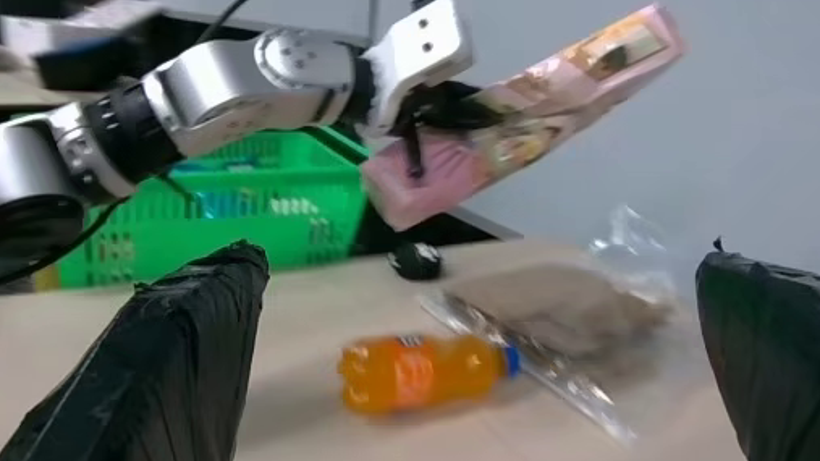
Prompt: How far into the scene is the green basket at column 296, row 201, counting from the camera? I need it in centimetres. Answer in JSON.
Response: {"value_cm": 76.3}

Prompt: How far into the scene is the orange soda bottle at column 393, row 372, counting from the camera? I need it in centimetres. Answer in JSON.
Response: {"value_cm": 48.5}

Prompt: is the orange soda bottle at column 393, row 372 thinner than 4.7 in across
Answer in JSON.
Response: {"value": true}

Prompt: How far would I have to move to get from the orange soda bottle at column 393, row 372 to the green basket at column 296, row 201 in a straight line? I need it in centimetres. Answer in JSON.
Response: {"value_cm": 33.5}

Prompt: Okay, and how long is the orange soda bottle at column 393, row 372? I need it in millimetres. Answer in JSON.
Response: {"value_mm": 149}

